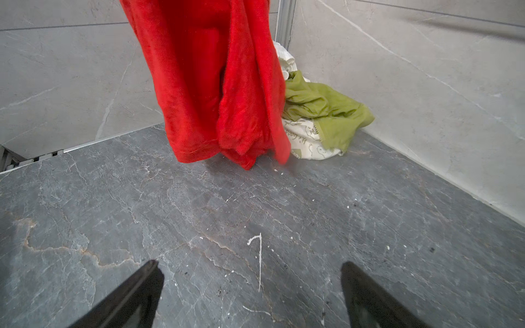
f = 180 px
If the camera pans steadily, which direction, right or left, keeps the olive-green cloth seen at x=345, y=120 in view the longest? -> Right.
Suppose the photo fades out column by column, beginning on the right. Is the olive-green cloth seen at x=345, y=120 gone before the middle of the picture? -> Yes.
